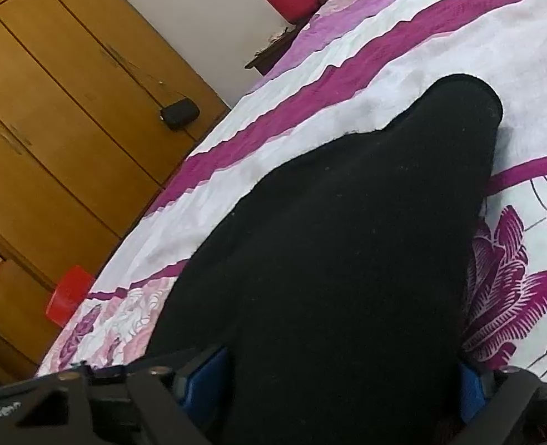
Query: I need to know which is nearer the camera, the spot at (272, 84) or the spot at (294, 132).
Result: The spot at (294, 132)
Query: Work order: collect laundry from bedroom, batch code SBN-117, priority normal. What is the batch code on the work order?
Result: SBN-117
Query: Tell me which of the spot at (386, 28) and the spot at (510, 362) sits nearer to the lens.
Result: The spot at (510, 362)
Query: How far is the spot at (512, 106) from where the picture was taken, in m?
Result: About 0.183 m
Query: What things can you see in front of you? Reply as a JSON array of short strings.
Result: ["black cloth item", "patterned bedspread", "wooden cabinet doors", "red objects", "gripper fingers"]
Query: Estimate the distance between the camera and the wooden wardrobe at (18, 103). Answer in m.
Result: About 1.757 m
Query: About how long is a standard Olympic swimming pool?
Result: 50 metres.
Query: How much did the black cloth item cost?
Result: Can't tell from the photo.
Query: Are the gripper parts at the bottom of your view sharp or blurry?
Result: Somewhat blurry.
